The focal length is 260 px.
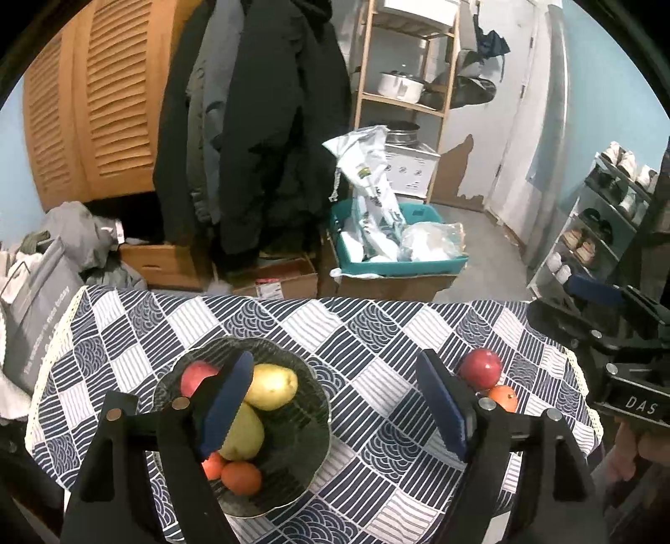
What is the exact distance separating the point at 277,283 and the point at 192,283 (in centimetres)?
35.0

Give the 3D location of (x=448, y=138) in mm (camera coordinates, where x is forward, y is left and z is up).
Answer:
(1380, -762, 947)

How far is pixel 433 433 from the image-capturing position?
309 millimetres

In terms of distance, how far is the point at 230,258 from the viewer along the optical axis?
80.9 centimetres

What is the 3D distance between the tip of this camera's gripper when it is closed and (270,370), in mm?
196

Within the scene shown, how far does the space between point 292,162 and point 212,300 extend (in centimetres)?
38.8

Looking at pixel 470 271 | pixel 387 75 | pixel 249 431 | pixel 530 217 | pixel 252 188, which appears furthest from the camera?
pixel 530 217

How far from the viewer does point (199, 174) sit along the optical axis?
0.496m

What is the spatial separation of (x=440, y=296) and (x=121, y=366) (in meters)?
1.118

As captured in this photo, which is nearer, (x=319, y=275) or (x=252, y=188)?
(x=252, y=188)

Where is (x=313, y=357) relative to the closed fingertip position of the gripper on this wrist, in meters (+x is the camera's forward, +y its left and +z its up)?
(0.237, 0.028, -0.077)

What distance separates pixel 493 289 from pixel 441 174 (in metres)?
0.916

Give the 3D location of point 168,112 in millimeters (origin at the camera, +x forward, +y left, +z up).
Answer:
(403, 381, 391)

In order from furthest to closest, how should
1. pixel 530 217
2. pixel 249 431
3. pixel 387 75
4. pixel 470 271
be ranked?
pixel 530 217 → pixel 470 271 → pixel 387 75 → pixel 249 431

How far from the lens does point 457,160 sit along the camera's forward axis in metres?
1.492

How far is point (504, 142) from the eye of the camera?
1.354m

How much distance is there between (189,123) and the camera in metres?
0.416

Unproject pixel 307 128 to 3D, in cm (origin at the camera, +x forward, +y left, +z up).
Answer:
(51.2, 6.0, 35.2)

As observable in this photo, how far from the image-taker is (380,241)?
0.641 m

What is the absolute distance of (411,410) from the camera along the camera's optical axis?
1.092 feet

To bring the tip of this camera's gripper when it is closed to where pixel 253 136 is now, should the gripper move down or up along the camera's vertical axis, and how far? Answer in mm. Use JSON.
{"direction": "up", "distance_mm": 329}

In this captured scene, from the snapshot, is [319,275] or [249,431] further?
[319,275]

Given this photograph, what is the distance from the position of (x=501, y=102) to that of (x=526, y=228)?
920mm

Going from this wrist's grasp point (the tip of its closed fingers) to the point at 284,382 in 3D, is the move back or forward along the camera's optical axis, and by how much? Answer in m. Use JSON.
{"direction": "forward", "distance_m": 0.162}

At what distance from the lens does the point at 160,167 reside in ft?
1.568

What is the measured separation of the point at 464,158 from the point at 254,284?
1613 millimetres
